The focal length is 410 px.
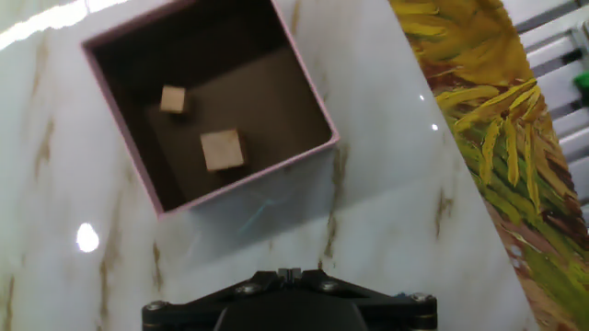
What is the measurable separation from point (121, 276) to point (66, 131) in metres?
0.139

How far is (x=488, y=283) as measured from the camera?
0.360 m

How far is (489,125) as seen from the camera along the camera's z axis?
1.180 feet

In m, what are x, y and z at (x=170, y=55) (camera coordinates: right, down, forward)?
(-0.112, -0.094, 0.368)

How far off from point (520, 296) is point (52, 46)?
1.530 feet

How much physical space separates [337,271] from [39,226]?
27.0 cm

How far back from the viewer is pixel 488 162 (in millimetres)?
361

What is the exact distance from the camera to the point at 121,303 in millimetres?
373

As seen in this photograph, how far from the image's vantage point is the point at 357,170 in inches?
14.36

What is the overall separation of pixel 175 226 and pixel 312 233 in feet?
0.401

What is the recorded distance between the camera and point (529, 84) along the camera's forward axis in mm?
358

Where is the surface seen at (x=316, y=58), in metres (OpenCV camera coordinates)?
(0.017, -0.091, 0.367)

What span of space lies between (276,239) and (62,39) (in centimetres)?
26.3

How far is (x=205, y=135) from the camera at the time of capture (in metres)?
0.338

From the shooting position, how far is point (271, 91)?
1.200 ft

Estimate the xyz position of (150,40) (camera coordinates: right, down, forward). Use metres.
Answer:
(-0.121, -0.099, 0.343)

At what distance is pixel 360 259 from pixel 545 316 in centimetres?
16.4

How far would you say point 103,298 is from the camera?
37.3 cm
